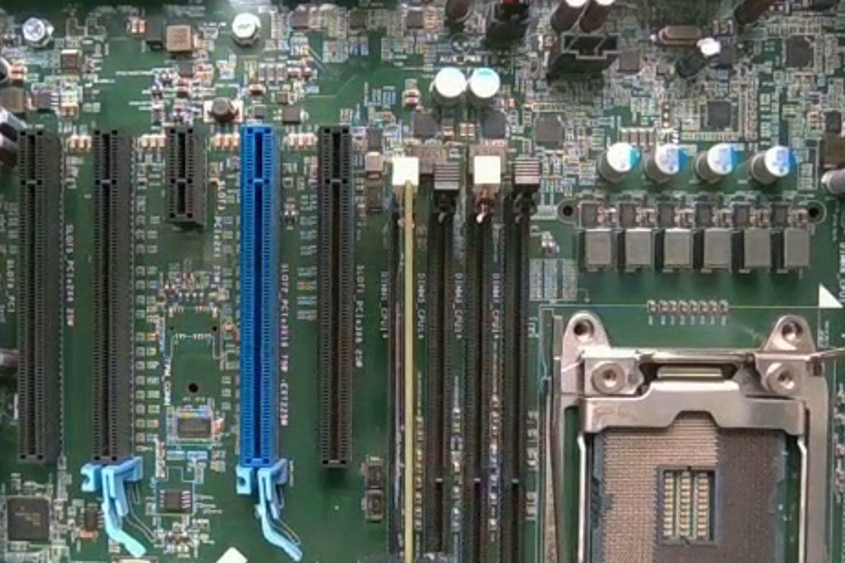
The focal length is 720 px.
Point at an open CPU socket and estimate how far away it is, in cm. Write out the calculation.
Position in the image: (690, 496)
Endpoints: (577, 505), (826, 500)
Span in the image = √((826 - 577)² + (505 - 500)²) = 249 px
Physical span ≈ 6.8 cm
Distance = focal length · physical span / span in the image = 720 · 6.8 / 249 = 19.7 cm
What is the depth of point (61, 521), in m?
0.203
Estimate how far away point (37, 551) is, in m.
0.203
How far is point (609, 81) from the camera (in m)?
0.196
